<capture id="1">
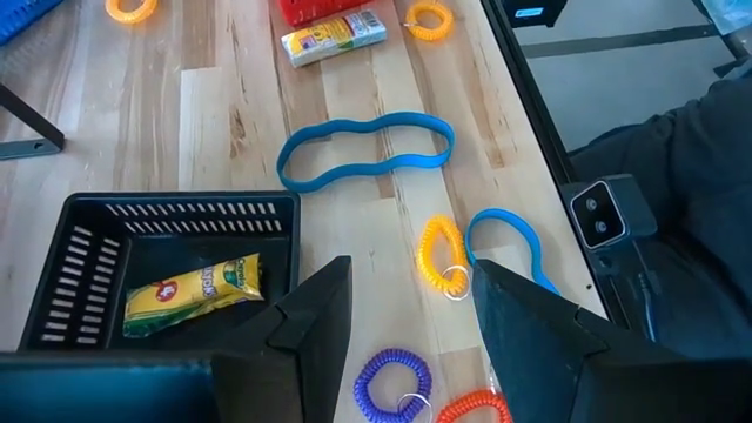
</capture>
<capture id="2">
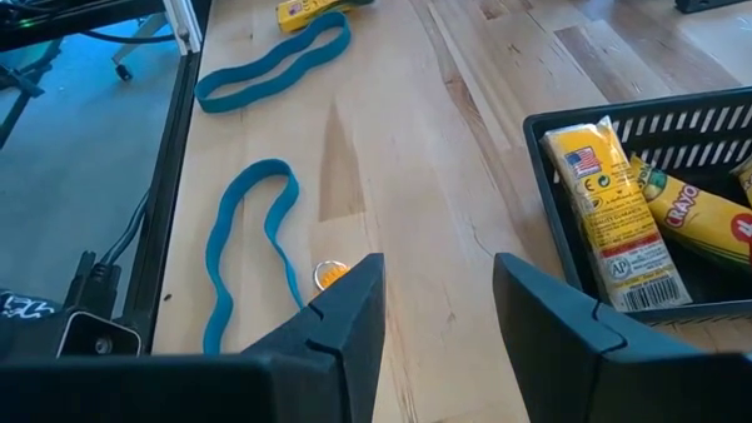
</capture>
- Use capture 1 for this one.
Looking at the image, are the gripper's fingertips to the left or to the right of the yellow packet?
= right
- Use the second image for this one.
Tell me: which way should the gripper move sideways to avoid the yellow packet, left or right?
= left
